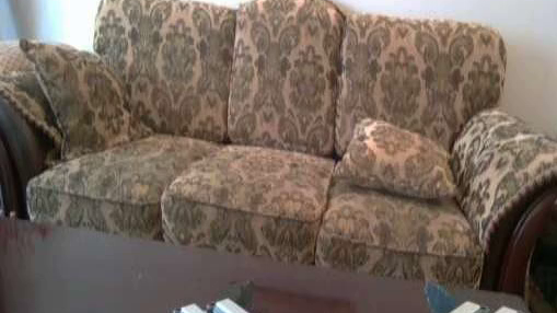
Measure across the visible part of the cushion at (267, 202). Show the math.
True size ≈ 54.4 cm
Edges: (170, 186), (322, 212)
Size in pixels = √((322 − 170)² + (212 − 186)²) = 154 px
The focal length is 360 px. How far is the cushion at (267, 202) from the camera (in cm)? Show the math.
Distance = focal length × true size ÷ size in pixels = 360 × 54.4 ÷ 154 = 127.2 cm
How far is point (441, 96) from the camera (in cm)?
163.3
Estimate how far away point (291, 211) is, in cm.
118.7
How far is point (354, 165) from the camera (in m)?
1.35
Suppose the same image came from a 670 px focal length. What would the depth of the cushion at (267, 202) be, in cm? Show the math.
Distance = focal length × true size ÷ size in pixels = 670 × 54.4 ÷ 154 = 236.7 cm
